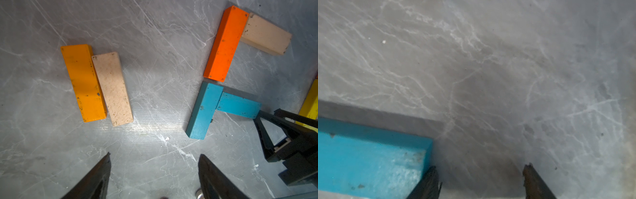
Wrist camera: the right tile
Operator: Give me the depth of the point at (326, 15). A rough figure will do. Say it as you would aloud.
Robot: Eighty-nine millimetres
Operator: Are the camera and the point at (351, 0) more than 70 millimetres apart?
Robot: Yes
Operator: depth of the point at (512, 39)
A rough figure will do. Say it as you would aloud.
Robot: Ninety-two millimetres
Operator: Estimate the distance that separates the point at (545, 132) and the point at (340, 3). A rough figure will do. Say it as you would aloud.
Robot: One hundred thirty-eight millimetres
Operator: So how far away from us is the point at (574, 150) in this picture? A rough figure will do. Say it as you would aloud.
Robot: One hundred three millimetres
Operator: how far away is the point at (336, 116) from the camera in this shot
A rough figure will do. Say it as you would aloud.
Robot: Ninety-nine millimetres
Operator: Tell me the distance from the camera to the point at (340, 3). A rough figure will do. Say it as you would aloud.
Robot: Eighty-eight millimetres
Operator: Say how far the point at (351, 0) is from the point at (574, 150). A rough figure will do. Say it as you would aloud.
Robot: One hundred fifty-five millimetres
